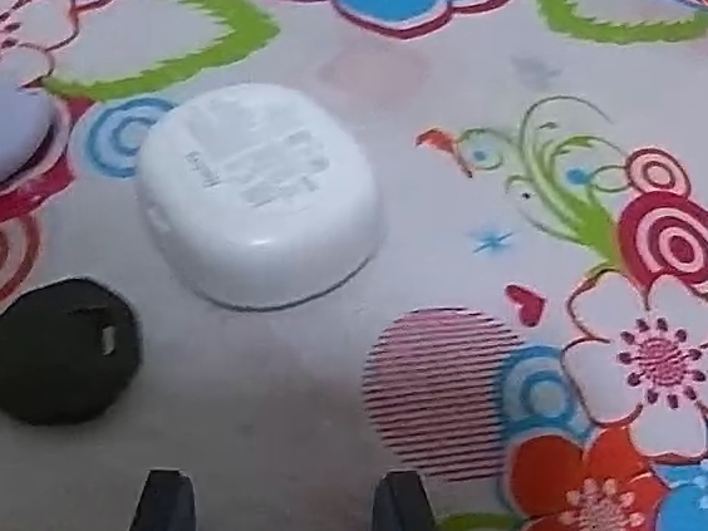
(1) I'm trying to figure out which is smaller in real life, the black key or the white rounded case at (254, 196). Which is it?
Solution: black key
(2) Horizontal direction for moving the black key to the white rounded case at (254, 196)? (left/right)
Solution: right
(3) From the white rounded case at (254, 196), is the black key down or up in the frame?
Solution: down
